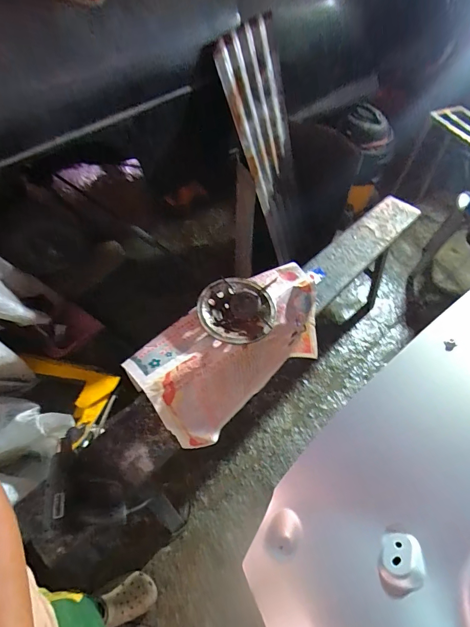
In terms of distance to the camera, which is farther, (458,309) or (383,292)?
(383,292)

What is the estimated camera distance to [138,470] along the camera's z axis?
0.929 metres

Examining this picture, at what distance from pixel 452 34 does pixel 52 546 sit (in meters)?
2.615

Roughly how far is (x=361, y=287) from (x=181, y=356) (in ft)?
4.047

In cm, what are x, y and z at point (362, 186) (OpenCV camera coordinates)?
(72.4, -72.4, 204.1)

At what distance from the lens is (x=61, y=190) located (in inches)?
72.58

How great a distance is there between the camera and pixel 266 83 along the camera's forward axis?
120.1cm

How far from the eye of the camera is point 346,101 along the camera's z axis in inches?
65.62

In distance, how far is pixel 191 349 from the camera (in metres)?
0.891

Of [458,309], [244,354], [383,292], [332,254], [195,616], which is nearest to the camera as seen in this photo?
[458,309]

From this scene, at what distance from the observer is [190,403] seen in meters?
0.899

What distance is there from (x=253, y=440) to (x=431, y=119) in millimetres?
1844

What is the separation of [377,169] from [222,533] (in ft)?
6.258

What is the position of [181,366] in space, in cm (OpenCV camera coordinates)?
(-12.7, 12.5, 85.1)

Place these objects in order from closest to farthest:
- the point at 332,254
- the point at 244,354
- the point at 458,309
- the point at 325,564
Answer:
the point at 325,564, the point at 458,309, the point at 244,354, the point at 332,254

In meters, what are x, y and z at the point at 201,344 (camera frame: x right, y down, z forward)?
(-0.083, 0.078, 0.901)

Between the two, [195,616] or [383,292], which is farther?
[383,292]

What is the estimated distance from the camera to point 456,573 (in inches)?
15.91

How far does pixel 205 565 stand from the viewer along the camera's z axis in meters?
1.162

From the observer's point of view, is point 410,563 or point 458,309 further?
point 458,309

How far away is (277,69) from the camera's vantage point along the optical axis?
1.188 metres

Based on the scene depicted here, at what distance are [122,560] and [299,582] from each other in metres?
0.956

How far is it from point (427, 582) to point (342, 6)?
76.01 inches
